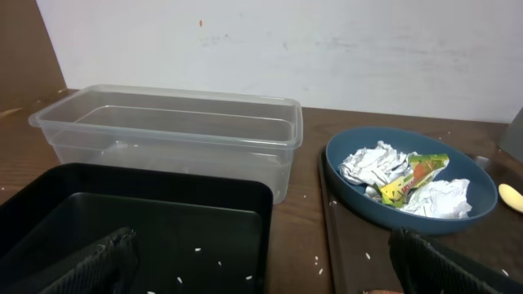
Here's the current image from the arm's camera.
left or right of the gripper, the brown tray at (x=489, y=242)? Right
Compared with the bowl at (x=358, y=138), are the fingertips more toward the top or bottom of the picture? Bottom
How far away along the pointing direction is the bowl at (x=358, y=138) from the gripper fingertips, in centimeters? 30.9 centimeters
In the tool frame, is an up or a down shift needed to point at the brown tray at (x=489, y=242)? Down
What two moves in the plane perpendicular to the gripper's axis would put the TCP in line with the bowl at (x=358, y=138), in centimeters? 14.8 centimeters to the right, 9.8 centimeters down
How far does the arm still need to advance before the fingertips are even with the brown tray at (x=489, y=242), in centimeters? 15.0 centimeters
